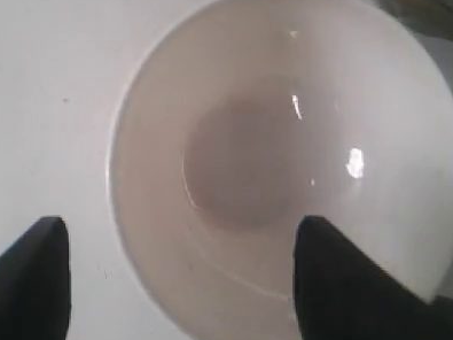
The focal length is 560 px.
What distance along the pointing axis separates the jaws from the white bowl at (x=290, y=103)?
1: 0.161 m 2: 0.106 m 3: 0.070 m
2
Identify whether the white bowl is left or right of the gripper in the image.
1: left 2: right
2
